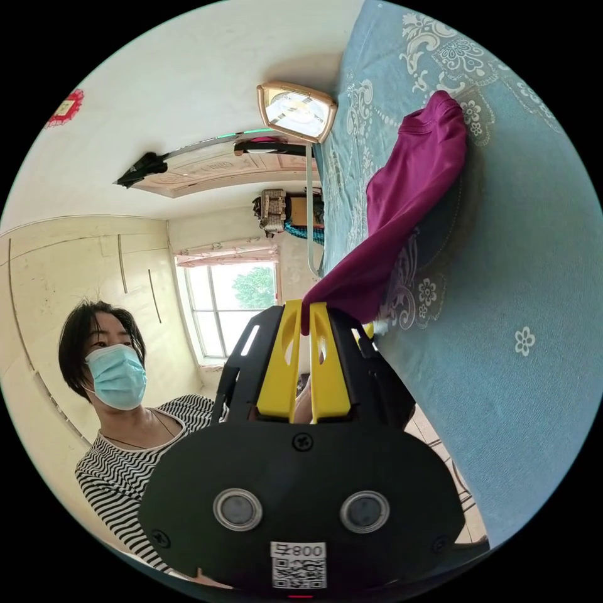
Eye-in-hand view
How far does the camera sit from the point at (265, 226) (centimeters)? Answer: Approximately 277.6 centimeters
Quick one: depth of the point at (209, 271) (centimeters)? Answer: Approximately 412.4 centimeters
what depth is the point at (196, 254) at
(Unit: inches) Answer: Approximately 146.7 inches
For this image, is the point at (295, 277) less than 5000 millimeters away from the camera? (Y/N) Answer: Y
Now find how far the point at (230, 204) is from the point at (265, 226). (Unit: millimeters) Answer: Approximately 1299 millimeters
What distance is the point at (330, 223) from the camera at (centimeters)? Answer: Approximately 106.9 centimeters
